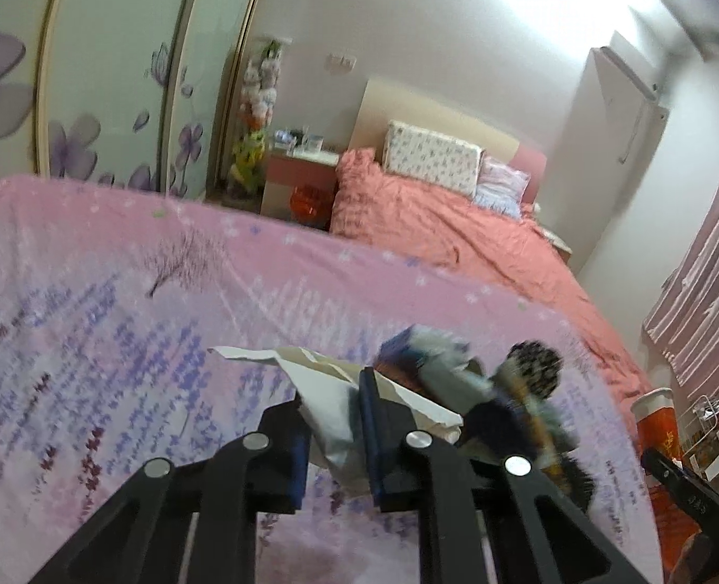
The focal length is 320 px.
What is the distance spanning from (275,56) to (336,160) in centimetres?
80.2

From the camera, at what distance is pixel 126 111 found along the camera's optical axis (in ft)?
2.696

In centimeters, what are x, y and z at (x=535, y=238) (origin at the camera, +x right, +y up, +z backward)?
(116.7, 35.8, -189.5)

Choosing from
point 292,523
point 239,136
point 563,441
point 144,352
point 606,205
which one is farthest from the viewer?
point 606,205

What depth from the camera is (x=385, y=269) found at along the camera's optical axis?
424 millimetres

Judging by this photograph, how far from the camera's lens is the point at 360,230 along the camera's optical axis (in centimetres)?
116.9

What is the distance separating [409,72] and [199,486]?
231.5 centimetres

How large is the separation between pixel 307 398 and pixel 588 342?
1.347 metres

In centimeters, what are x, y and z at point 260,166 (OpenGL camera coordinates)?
(-62.3, 81.4, -191.2)

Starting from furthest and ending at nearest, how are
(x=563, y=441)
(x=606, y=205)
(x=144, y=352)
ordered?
(x=606, y=205) > (x=563, y=441) > (x=144, y=352)

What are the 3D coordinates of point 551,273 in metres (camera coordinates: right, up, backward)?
(1.024, 0.107, -1.505)

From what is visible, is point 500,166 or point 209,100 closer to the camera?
point 209,100

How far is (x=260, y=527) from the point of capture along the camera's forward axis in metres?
0.146

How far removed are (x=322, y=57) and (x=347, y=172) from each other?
0.907m

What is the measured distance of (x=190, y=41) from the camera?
0.978 metres

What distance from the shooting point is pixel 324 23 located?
154.8 centimetres

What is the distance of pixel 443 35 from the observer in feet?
5.287

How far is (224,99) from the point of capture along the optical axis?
5.549ft

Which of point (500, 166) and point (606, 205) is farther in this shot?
point (606, 205)

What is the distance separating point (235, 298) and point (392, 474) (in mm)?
261

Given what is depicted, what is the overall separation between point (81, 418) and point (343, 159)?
72.92 inches

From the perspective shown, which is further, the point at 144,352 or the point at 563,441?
the point at 563,441

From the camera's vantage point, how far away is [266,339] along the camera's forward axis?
268 millimetres
